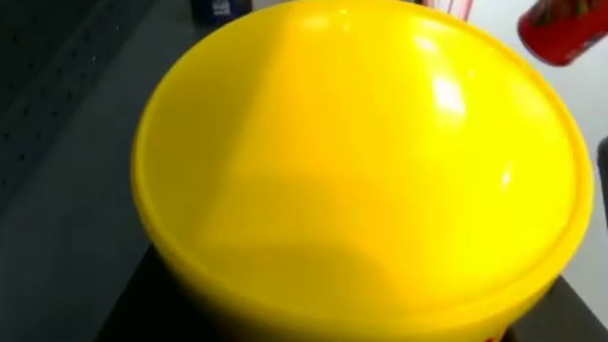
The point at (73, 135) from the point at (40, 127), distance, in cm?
2.7

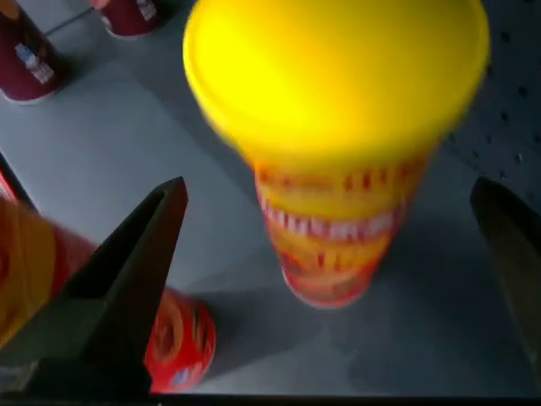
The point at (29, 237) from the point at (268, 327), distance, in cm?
18.1

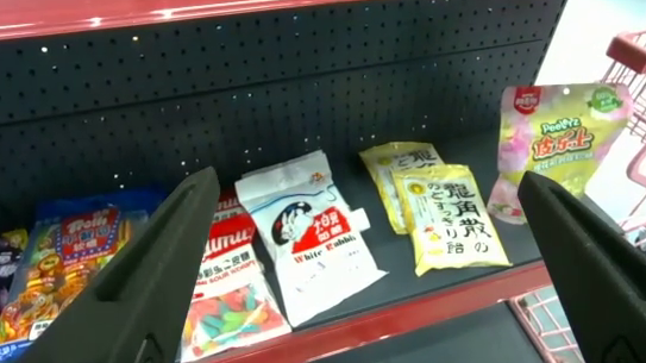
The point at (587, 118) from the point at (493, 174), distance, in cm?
18.4

